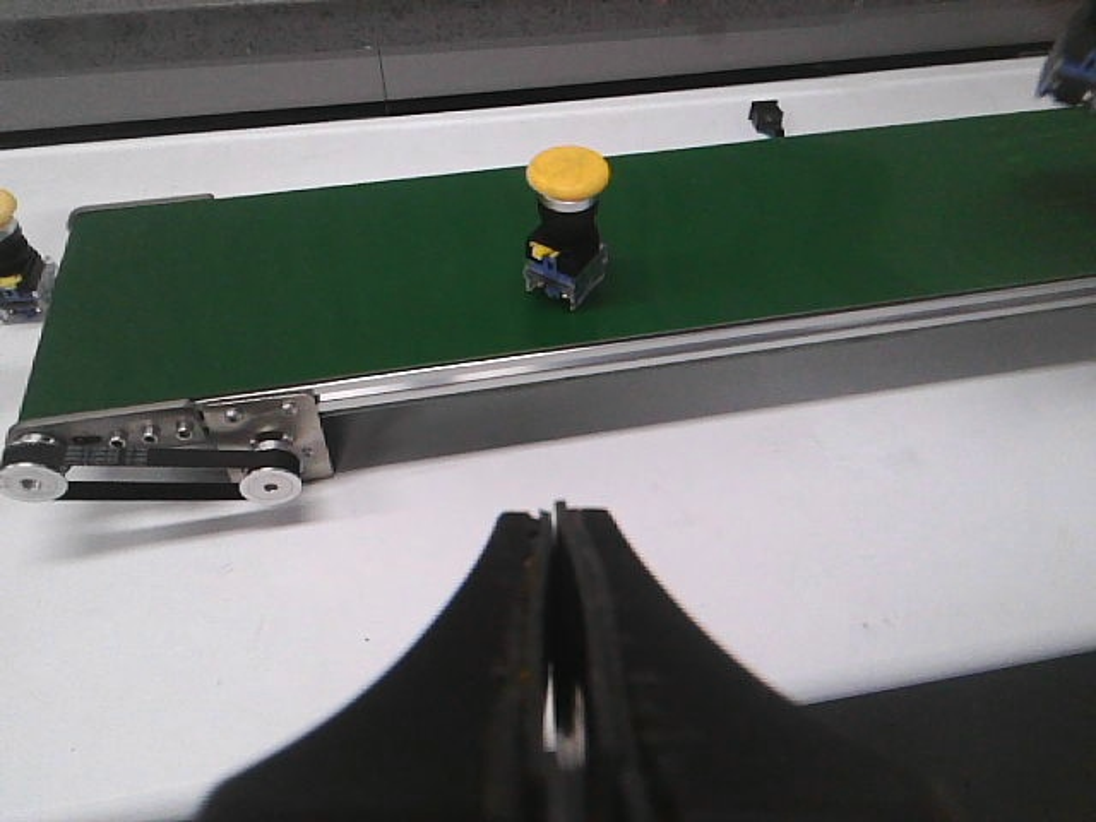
the yellow button located at (565,172) grip opening = 4 cm
